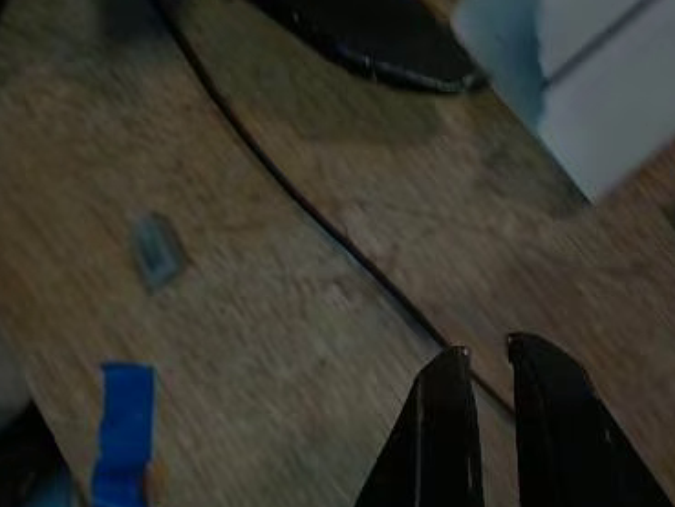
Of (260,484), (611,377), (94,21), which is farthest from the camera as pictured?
(94,21)

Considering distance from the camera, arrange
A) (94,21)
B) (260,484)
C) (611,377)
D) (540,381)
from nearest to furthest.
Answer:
(540,381)
(611,377)
(260,484)
(94,21)

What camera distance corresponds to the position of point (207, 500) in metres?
0.21

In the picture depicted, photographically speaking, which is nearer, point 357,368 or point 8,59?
point 357,368

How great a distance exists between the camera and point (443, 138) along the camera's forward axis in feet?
0.61

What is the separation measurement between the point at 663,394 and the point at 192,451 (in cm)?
12.5

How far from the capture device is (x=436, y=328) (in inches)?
7.17

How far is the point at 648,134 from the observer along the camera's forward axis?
0.16 metres

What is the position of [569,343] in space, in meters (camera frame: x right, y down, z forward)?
(0.053, 0.020, 0.166)

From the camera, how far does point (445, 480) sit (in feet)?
0.25

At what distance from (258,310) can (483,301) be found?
0.06 m

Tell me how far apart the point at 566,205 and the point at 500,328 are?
1.29 inches

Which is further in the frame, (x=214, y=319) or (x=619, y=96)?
(x=214, y=319)

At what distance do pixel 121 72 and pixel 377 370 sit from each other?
4.85 inches

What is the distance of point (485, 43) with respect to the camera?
0.18m

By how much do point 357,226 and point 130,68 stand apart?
9.2 centimetres

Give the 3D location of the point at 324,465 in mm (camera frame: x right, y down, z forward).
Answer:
(-3, 54, 191)

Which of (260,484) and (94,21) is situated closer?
(260,484)

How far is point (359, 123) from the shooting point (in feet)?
0.65

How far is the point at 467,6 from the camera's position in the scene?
0.19m

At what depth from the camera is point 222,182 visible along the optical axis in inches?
8.53

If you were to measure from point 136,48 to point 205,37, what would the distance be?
0.03 meters

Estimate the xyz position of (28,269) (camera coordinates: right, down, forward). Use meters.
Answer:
(-0.095, 0.005, 0.246)
